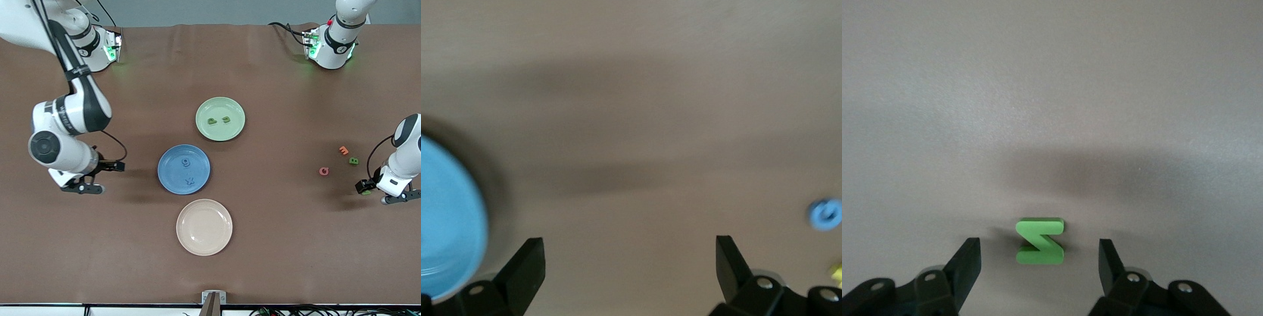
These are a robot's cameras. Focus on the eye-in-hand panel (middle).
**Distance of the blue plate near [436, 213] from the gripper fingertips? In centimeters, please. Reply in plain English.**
Around 23.9 cm, I'd say.

